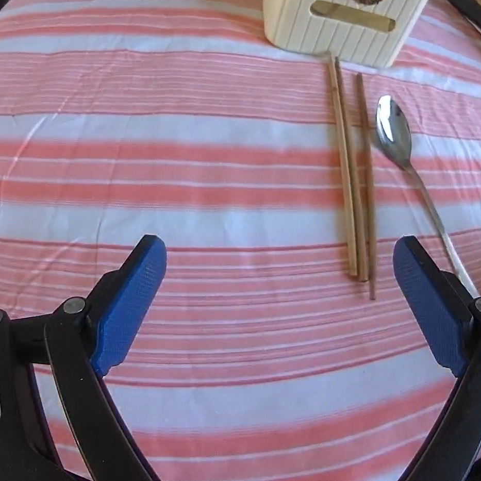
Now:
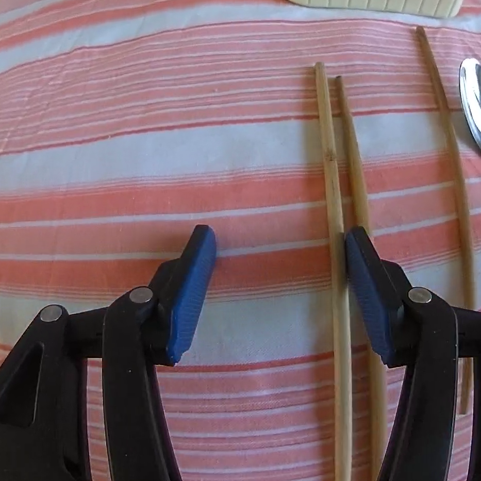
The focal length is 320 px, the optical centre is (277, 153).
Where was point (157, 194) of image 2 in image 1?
[187, 150]
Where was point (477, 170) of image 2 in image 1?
[382, 163]
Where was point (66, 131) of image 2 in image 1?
[119, 105]
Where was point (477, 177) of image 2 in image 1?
[381, 167]
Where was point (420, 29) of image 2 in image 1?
[359, 74]
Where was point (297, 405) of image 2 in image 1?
[267, 276]
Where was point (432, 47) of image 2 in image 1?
[365, 87]
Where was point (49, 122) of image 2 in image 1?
[104, 97]
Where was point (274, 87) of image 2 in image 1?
[260, 100]
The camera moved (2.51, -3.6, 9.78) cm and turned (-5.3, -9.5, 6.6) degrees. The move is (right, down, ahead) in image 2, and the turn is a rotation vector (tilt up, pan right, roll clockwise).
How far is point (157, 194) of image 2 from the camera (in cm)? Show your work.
Same point in image 1: (187, 150)
Lens distortion: too large to triangulate
Depth by eye: about 13.3 cm
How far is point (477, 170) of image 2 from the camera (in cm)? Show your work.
Same point in image 1: (382, 163)
Lens distortion: too large to triangulate
Depth by eye: about 14.5 cm
